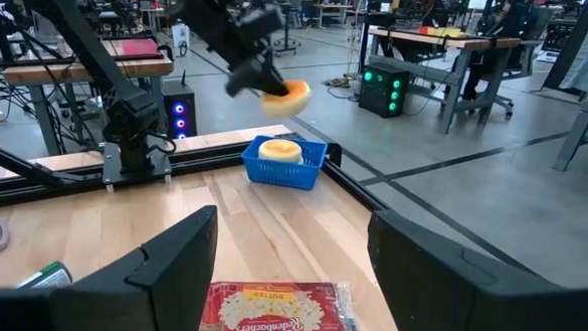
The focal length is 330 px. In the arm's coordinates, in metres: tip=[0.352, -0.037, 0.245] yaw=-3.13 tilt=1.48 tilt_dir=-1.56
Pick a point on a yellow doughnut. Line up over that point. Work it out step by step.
Yellow doughnut: pixel (285, 100)
Going straight down, the gripper lands: below the picture
Offset right in the picture ≈ 0.021 m
Offset up in the picture ≈ 0.409 m
Picture right, in the arm's axes = (cos(yaw), sin(yaw)) = (cos(-3.13), sin(-3.13)) = (-1.000, -0.012)
Picture up, in the arm's axes = (-sin(yaw), cos(yaw)) = (0.012, -1.000)
Move = offset right × picture right + offset up × picture up = 0.021 × (-1.000, -0.012) + 0.409 × (0.012, -1.000) = (-0.016, -0.409) m
Goal = tip + move = (0.352, -0.037) + (-0.016, -0.409) = (0.336, -0.446) m
Length of the move = √((-0.016)² + (-0.409)²) = 0.409 m
Lined up already (within 0.02 m)? 0.409 ≥ 0.02, so no
